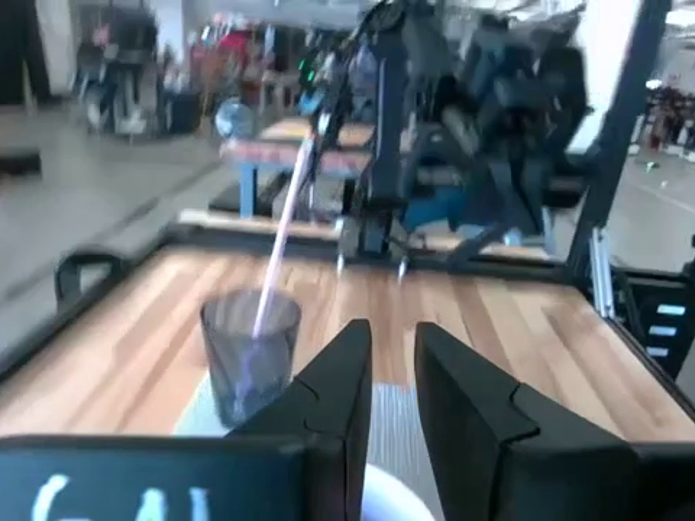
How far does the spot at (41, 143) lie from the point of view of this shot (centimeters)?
Looks like 495.5 centimeters.
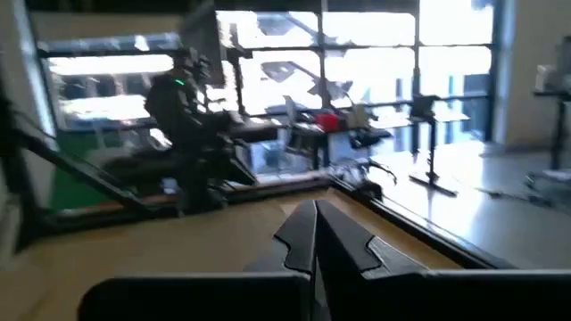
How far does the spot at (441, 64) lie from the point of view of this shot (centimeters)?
Looks like 373.2 centimeters.
